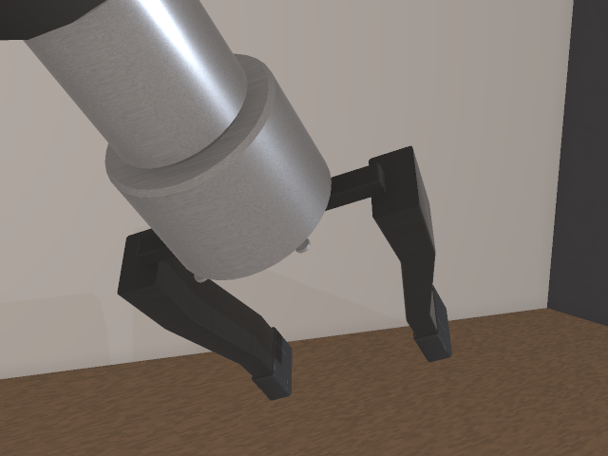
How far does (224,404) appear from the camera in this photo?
10.834 feet

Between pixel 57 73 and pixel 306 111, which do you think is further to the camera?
pixel 306 111

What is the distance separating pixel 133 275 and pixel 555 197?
4.81 metres

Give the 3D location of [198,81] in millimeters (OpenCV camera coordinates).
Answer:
(-27, -38, 234)

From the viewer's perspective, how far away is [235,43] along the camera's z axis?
376.3 cm

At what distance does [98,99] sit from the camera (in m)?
0.23

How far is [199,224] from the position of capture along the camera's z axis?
25.5cm

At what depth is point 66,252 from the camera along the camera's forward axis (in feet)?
11.56

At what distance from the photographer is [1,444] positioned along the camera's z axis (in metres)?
2.86

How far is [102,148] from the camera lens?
3.53 metres

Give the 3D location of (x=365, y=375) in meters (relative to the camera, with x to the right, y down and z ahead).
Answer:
(0.247, 0.595, 3.696)

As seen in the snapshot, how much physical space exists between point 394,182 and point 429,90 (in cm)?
414.6

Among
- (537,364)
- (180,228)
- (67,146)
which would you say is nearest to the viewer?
(180,228)

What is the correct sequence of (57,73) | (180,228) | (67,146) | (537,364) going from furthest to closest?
1. (537,364)
2. (67,146)
3. (180,228)
4. (57,73)

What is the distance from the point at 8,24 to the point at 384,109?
4062 millimetres

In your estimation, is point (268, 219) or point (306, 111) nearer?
point (268, 219)

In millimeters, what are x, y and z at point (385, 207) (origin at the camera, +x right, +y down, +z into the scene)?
(24, -6, 276)

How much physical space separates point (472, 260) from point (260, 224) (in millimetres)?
4484

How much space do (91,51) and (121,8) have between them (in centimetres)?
1.3

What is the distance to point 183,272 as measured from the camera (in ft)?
1.05

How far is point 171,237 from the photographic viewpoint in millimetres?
264

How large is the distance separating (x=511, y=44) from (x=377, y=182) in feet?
14.76

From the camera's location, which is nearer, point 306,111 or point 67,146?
point 67,146
